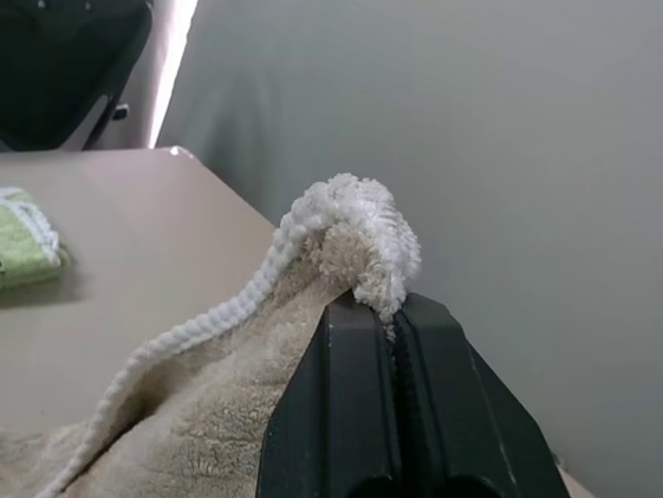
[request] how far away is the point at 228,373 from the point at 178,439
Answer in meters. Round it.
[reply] 0.02 m
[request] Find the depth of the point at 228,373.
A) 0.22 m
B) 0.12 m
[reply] B)
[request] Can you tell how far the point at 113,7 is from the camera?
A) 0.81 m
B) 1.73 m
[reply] A)
